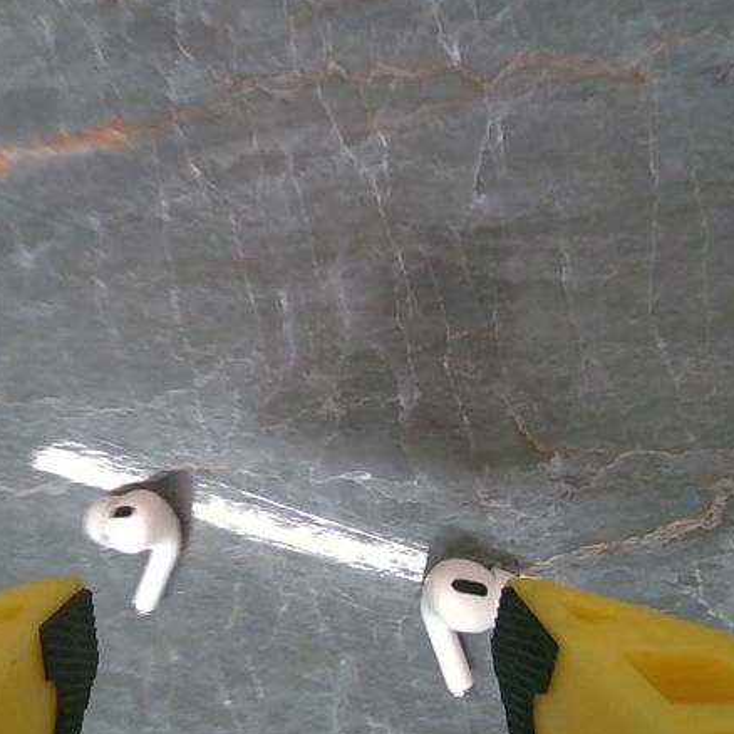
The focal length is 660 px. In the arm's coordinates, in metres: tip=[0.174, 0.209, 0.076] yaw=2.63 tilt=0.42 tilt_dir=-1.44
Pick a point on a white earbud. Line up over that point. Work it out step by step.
White earbud: pixel (134, 522)
Spot straight below the gripper: (363, 481)
Gap right in the image ≈ -0.051 m
Gap up in the image ≈ -0.009 m
Image right, in the arm's axes = (cos(yaw), sin(yaw)) = (cos(2.63), sin(2.63)) = (-0.872, 0.490)
Image up, in the arm's axes = (-sin(yaw), cos(yaw)) = (-0.490, -0.872)
Move = gap right * image right + gap up * image up = -0.051 * (-0.872, 0.490) + (-0.009) * (-0.490, -0.872) = (0.049, -0.017) m
New position = tip + move = (0.174, 0.209) + (0.049, -0.017) = (0.223, 0.192) m
Distance to move = sqrt(0.049^2 + (-0.017)^2) = 0.052 m
Lined up before moving (within 0.02 m)? 0.052 >= 0.02, so no
